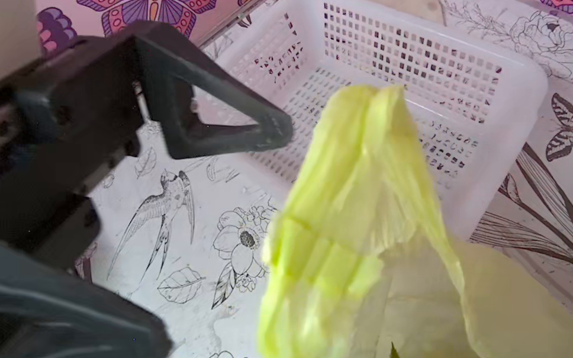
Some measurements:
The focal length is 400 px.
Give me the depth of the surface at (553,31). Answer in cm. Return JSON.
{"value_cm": 52.5}
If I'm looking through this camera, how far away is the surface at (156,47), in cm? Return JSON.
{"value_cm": 17.9}
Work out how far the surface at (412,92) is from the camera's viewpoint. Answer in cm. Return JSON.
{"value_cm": 52.5}
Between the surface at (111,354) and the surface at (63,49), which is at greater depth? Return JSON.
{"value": "surface at (63,49)"}
